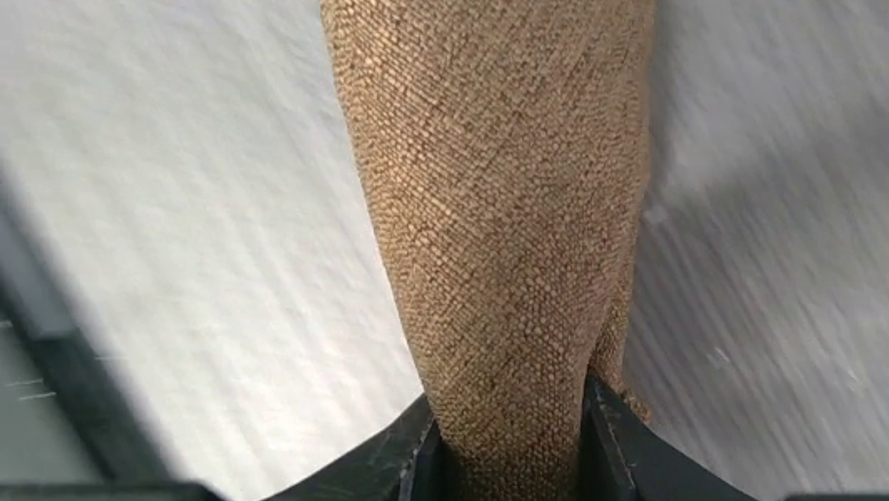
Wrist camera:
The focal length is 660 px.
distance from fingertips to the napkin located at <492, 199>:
60 mm
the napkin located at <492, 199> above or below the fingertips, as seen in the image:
above
